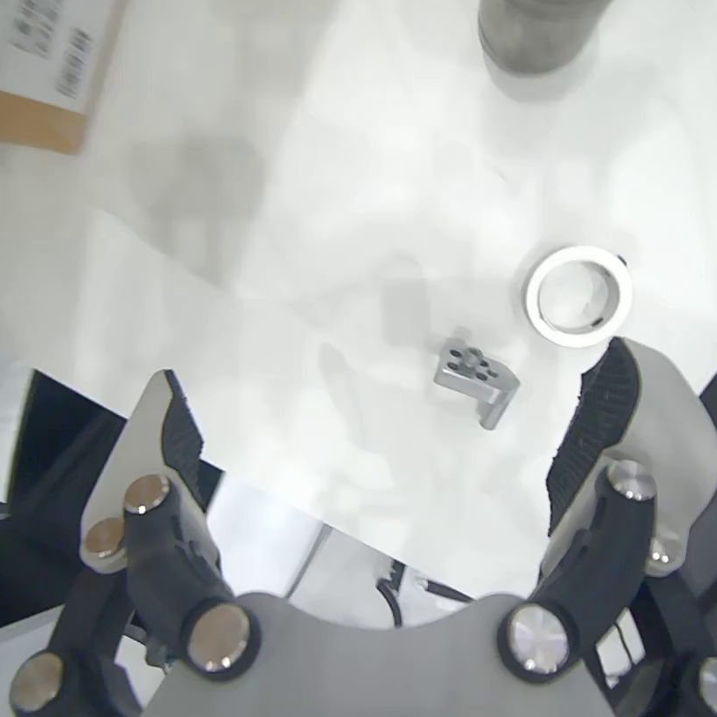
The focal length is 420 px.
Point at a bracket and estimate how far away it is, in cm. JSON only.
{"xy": [477, 385], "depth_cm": 20.3}
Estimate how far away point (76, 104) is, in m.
0.212
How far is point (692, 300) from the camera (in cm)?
20.0
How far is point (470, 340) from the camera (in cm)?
22.5
